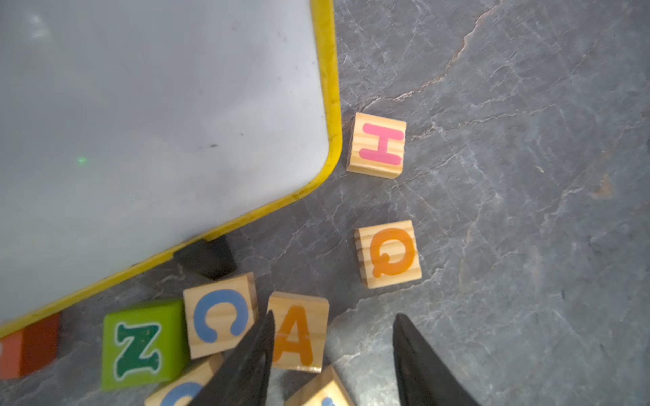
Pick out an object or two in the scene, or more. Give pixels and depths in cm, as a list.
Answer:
- block (299, 337): 11.0 cm
- whiteboard (157, 123): 6.5 cm

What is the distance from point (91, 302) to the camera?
114 millimetres

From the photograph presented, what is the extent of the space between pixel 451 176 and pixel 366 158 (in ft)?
0.199

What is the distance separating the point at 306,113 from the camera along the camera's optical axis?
8.1 cm

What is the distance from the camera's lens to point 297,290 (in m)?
0.126

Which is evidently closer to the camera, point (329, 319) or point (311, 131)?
point (311, 131)

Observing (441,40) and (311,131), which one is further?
(441,40)

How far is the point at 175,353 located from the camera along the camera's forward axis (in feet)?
0.335

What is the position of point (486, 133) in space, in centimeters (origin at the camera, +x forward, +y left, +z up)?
(15.2, -10.7, 4.1)

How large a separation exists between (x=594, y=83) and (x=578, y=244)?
11.6 centimetres

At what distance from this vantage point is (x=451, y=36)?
16.1cm

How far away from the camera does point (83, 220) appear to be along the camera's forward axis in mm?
76

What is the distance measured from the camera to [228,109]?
0.070 m

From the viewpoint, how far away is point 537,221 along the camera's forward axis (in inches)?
5.75

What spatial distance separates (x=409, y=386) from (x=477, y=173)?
12.3 centimetres

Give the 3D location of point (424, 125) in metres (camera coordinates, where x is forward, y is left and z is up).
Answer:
(0.148, -0.064, 0.046)

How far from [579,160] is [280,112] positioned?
0.206 metres

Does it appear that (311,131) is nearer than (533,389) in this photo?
Yes
